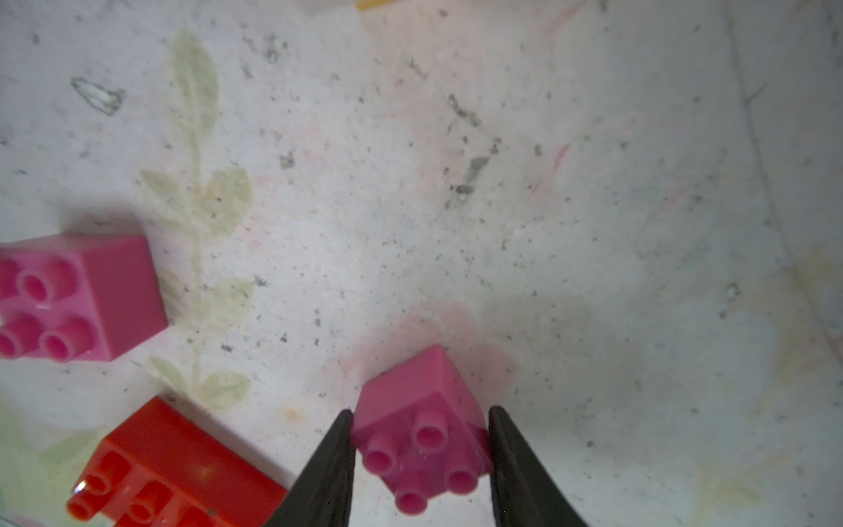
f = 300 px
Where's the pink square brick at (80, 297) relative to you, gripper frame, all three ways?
Head 0.093 metres left, 0.043 metres up and 0.004 metres forward.
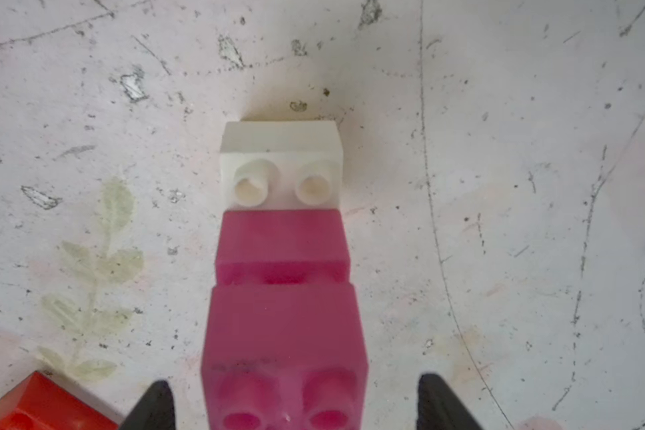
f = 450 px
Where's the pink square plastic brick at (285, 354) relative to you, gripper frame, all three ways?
Head 0.002 metres left, 0.018 metres up and 0.003 metres back.
